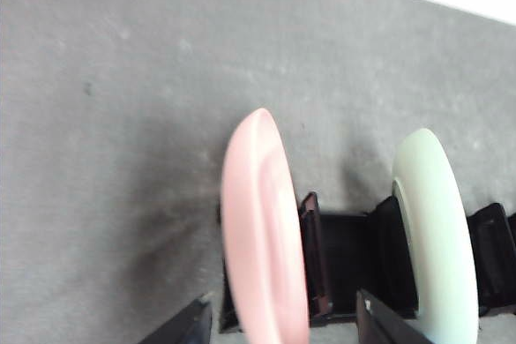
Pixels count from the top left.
Query: fingertips to the pink plate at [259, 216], forward component along the gripper's axis only in centimeters?
Result: 10.9 cm
Query: Is the pointing axis of your fingers within 5.1 cm of the pink plate?
Result: yes
